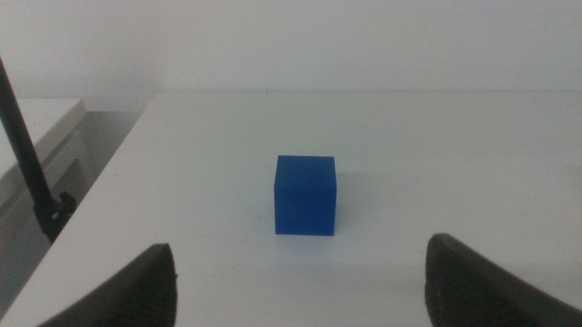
[request] Are the gripper fingertips closer than 20 centimetres to the thin dark rod located at (27, 154)? Answer yes or no.
[reply] No.
[request] I need the approach-axis distance from the fingertips to the blue cube located at (306, 194). No need to be exact. Spell it out.
[reply] Twenty centimetres.
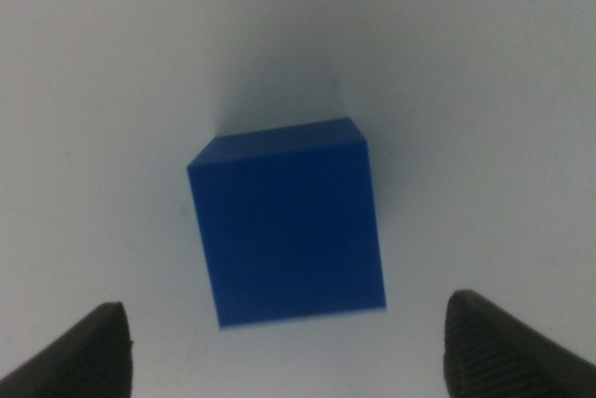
[request] Are the gripper fingertips closer than 2 centimetres to the blue cube located at (287, 223)? Answer yes or no.
[reply] No.
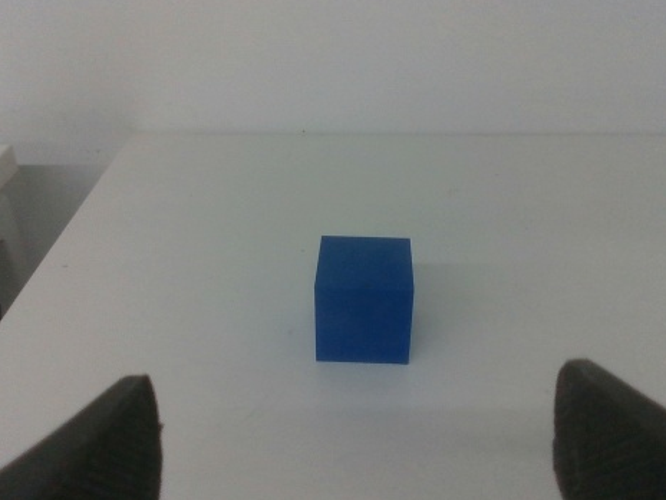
[request] Are the gripper fingertips closer than 48 centimetres to the blue cube located at (363, 298)? Answer yes or no.
[reply] Yes.
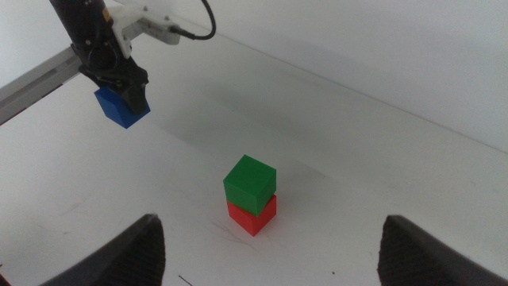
[request] Are the gripper fingertips closer than 30 centimetres to the blue cube located at (119, 110)? Answer yes or no.
[reply] No.
